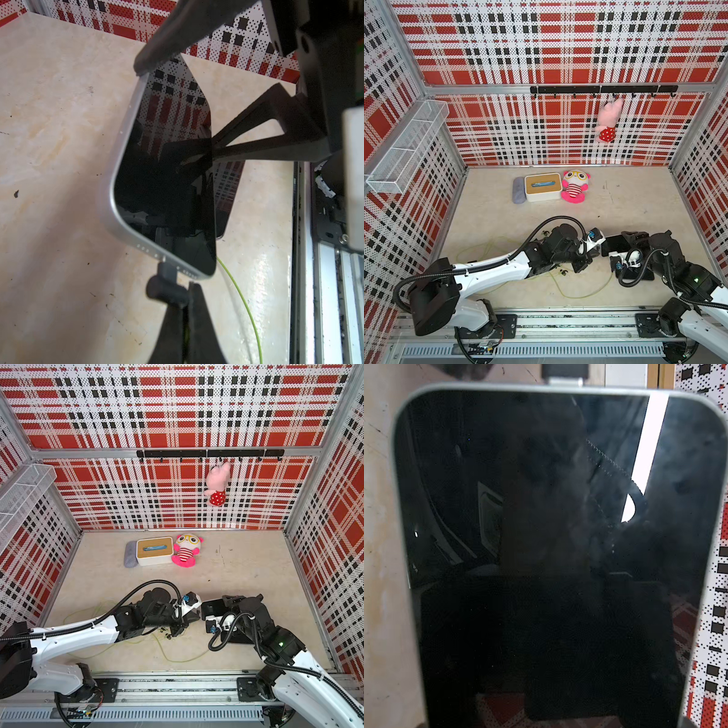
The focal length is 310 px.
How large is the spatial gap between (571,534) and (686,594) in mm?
32

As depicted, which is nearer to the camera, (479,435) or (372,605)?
(479,435)

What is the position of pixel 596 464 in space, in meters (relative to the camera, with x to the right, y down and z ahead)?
(0.011, -0.016, 0.068)

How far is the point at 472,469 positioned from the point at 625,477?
0.034 meters

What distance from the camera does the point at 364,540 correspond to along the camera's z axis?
211mm

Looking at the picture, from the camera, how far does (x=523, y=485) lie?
0.069m

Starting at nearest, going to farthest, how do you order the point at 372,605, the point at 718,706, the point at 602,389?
the point at 602,389 → the point at 372,605 → the point at 718,706

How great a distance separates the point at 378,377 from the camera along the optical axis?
0.217m

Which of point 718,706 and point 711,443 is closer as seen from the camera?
point 711,443

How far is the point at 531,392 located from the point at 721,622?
2.102ft

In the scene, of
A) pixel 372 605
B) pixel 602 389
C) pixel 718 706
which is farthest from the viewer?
pixel 718 706

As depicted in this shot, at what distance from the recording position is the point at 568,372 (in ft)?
0.217

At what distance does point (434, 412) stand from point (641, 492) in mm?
47

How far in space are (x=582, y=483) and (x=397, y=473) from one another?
0.133 ft

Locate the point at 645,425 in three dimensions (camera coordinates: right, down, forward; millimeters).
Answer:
(21, -24, 67)

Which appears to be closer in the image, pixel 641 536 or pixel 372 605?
pixel 641 536

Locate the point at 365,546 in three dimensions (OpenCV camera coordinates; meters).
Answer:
(-0.123, 0.001, 0.212)

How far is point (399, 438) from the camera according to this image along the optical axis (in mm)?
67

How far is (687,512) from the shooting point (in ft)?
0.231

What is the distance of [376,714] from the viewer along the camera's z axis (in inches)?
8.63

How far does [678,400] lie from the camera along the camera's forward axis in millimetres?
67

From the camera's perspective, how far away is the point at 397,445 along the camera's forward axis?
6.7cm

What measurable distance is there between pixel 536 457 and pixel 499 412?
0.037ft
